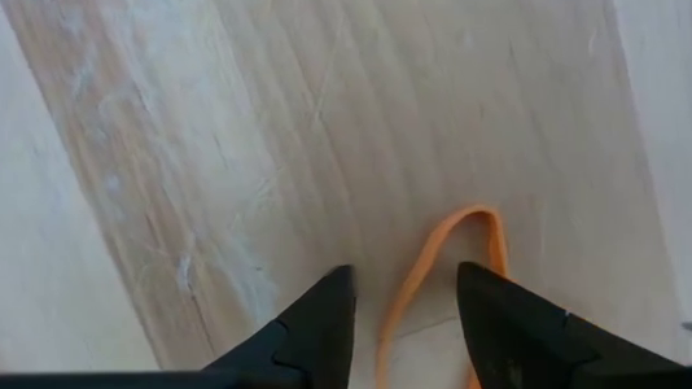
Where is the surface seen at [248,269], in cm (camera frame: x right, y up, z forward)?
(-2.5, -1.9, 10.7)

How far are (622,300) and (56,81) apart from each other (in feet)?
0.505

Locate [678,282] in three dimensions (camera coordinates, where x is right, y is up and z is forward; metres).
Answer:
(0.092, -0.024, 0.110)

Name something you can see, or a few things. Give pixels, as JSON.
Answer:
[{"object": "orange rubber band", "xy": [428, 262]}]

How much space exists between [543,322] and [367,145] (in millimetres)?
56

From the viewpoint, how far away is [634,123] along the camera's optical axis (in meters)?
0.105

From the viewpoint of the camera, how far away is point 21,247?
4.11 inches

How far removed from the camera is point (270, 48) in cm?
10.1

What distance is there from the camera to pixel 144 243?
105mm

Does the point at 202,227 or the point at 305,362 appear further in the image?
the point at 202,227

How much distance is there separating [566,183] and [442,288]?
42mm

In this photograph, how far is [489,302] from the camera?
82 millimetres

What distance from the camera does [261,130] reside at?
0.103m

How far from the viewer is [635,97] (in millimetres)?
104

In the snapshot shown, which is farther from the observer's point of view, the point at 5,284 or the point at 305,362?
the point at 5,284

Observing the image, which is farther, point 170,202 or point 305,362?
point 170,202

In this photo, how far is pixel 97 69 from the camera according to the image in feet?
0.330

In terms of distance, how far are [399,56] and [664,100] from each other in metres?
0.070
